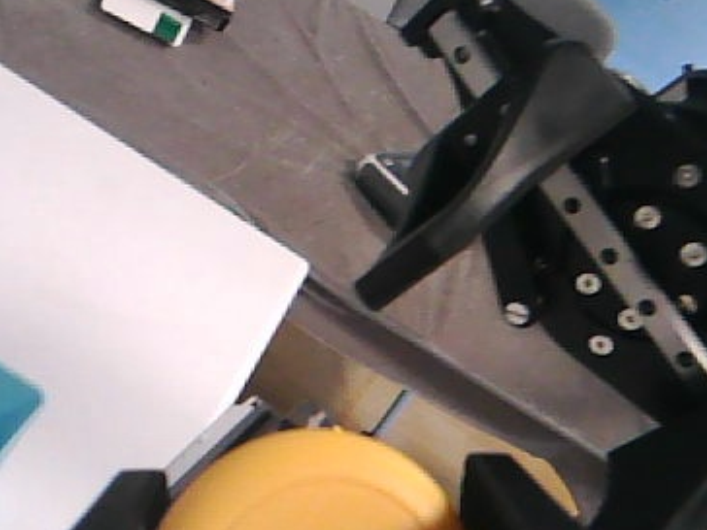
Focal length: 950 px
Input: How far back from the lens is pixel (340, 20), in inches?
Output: 64.7 in
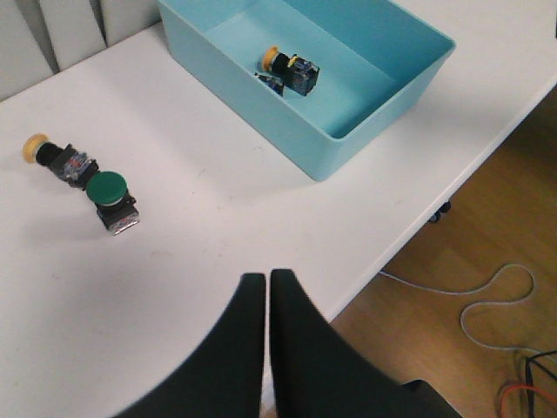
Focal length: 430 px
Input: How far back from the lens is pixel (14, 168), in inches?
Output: 20.0 in
